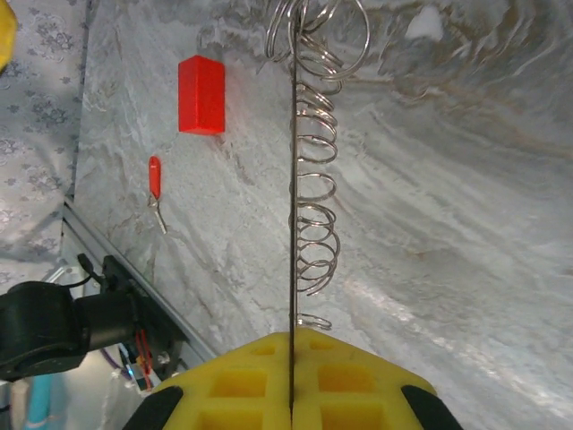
Query: Width across the red block, please. (in meters) Format: JSON
Result: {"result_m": 0.039}
Query: Whats the length of the red block
(in meters) Format: JSON
Result: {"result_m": 0.062}
Query: distance camera the red block
(in meters) Format: JSON
Result: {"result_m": 0.289}
